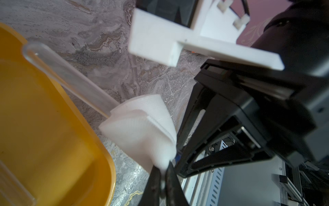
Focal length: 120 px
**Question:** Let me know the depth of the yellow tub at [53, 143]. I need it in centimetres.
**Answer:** 16.5 centimetres

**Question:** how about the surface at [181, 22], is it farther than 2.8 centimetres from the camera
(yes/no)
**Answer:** yes

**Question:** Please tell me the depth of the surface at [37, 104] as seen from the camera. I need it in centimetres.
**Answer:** 16.5 centimetres

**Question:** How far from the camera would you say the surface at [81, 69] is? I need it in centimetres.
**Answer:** 21.1 centimetres

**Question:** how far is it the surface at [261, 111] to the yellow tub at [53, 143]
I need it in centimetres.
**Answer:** 24.2 centimetres

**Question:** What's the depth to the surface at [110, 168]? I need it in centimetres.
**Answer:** 14.0 centimetres

